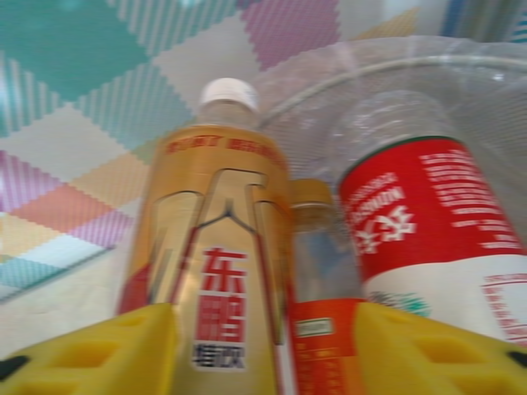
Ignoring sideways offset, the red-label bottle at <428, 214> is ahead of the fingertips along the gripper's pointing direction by 4 cm.
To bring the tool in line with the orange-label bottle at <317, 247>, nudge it right.
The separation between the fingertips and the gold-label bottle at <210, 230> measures 3 cm.
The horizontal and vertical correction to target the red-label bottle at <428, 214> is 6 cm right and 1 cm up.
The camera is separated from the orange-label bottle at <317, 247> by 16 cm.
